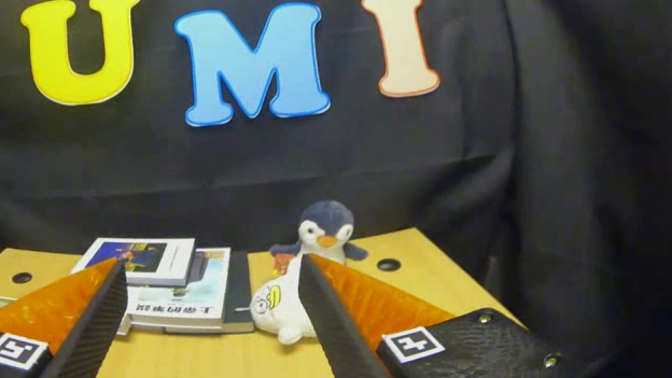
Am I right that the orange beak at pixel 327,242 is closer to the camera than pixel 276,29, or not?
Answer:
Yes.
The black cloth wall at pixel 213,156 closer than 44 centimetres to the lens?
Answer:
No.
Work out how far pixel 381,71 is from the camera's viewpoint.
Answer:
Approx. 83.9 centimetres.
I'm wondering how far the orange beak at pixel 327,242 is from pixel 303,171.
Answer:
Approx. 30.4 centimetres.
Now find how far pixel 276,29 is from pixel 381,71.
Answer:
Approx. 28.7 centimetres.
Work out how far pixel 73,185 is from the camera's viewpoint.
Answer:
Approx. 74.2 centimetres.
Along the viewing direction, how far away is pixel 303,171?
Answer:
Approx. 88.8 centimetres.
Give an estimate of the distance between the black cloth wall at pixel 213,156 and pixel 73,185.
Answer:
Approx. 39.8 centimetres.
